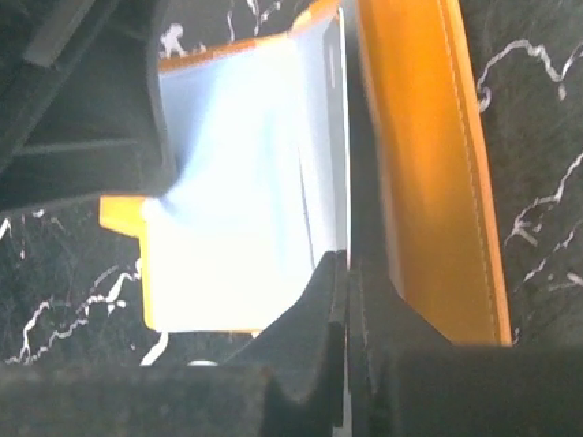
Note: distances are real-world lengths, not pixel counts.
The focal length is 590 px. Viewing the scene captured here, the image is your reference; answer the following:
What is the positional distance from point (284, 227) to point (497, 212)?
2.72 inches

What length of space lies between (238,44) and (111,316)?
0.405 feet

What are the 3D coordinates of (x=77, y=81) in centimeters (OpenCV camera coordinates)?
(-5.4, -3.5, 15.6)

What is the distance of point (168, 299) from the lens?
0.736 feet

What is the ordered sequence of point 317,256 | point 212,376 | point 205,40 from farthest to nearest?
1. point 205,40
2. point 317,256
3. point 212,376

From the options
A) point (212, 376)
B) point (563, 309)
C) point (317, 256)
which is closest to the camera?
point (212, 376)

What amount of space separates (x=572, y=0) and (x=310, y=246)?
108 millimetres

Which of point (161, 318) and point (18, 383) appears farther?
point (161, 318)

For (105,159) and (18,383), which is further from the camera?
(105,159)

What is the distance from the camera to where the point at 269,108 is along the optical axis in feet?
0.650

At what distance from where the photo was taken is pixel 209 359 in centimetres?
23.1

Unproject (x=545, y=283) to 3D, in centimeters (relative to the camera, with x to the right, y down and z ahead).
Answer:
(7.4, 1.9, 16.7)

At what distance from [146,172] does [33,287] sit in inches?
4.27

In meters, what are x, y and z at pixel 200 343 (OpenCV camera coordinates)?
(-0.034, 0.047, 0.232)

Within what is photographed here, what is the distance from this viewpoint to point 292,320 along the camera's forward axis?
9.8 cm

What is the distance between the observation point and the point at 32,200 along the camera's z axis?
6.72 inches

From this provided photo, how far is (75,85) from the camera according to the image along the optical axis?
0.517 ft

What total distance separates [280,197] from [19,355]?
0.162 meters

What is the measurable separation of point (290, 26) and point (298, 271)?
0.277 feet

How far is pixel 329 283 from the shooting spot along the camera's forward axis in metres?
0.116

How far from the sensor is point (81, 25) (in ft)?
0.403

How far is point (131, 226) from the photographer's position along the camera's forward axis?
0.229 metres
